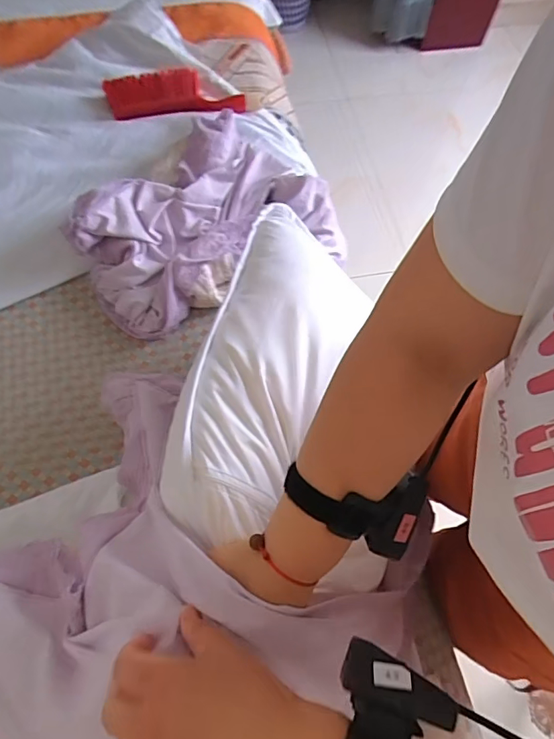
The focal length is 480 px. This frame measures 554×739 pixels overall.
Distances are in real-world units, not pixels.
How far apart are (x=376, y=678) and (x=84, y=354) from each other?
61.4 centimetres

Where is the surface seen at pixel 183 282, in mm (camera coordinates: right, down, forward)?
(-144, -134, 746)

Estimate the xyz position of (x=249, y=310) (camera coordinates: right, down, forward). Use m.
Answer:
(-0.030, -0.066, 0.543)

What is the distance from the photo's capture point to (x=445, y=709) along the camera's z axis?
30.2 centimetres

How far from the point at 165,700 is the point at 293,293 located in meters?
0.388

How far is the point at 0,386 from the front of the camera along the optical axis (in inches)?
28.67

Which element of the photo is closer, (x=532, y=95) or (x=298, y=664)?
(x=532, y=95)

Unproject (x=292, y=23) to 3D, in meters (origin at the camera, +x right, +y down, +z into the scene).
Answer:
(0.056, -1.233, 1.728)

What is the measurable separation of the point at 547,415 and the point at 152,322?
62.1 cm

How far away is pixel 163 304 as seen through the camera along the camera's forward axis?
747 mm

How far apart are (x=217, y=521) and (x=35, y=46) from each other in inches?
40.96

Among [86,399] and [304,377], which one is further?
[86,399]

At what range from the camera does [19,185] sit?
81.6 cm

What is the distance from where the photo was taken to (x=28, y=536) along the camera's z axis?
0.639 meters

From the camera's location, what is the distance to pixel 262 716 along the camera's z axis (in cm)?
30.9

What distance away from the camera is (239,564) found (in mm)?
395

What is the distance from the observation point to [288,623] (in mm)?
380

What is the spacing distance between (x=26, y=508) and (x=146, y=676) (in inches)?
15.86

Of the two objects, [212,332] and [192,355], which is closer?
[212,332]

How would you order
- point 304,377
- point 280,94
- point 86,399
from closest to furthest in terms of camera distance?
1. point 304,377
2. point 86,399
3. point 280,94

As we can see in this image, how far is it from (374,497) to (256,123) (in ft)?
2.556

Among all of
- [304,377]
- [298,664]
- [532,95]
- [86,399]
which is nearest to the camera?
[532,95]

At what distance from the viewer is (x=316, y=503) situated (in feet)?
1.156
